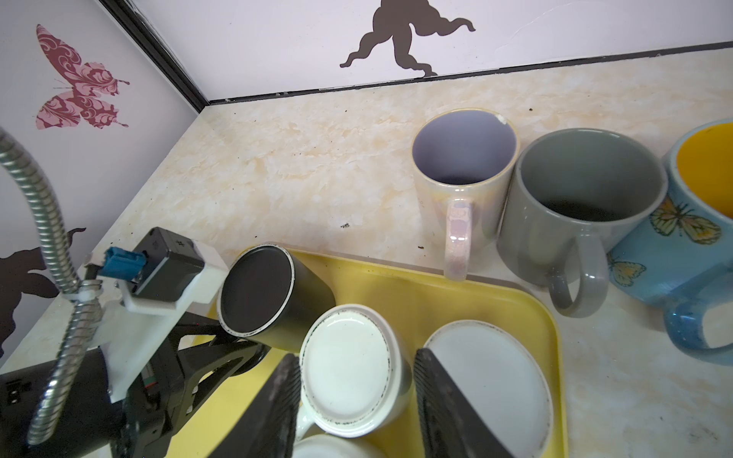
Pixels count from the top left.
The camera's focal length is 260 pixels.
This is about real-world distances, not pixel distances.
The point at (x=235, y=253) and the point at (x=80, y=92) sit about 505 mm from each other.
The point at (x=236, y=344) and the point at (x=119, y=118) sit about 649 mm from each other.
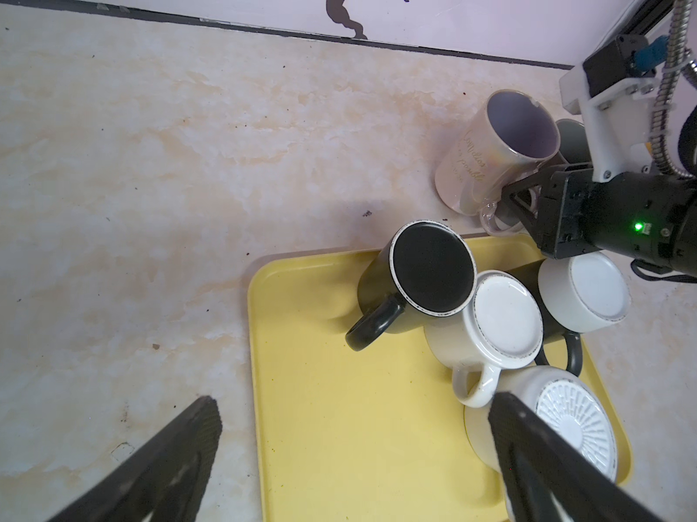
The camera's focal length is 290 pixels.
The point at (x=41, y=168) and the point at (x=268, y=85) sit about 262 mm from each other.
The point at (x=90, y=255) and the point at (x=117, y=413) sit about 136 mm from each other.
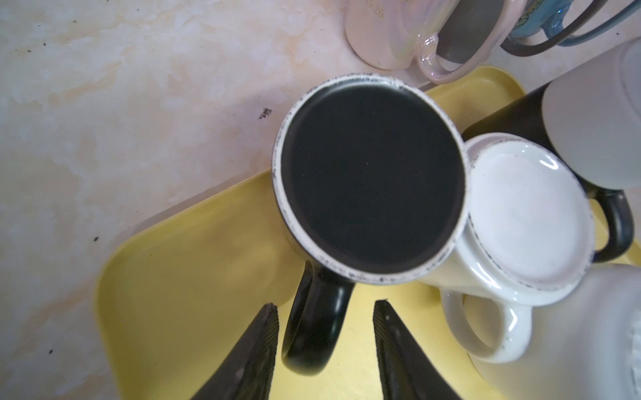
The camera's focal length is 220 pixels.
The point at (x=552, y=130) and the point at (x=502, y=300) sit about 100 mm from each other.
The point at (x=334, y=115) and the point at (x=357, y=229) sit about 43 mm from each other.
